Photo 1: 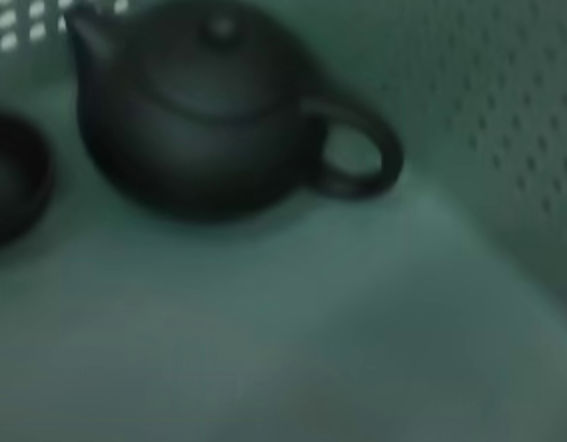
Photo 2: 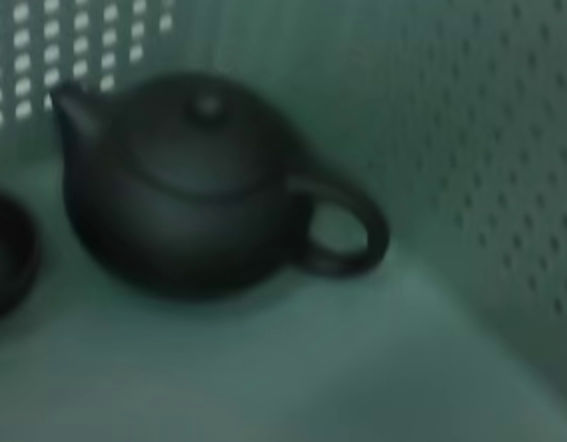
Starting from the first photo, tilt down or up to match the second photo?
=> Up
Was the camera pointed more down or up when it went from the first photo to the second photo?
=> Up
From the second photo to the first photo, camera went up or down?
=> Down
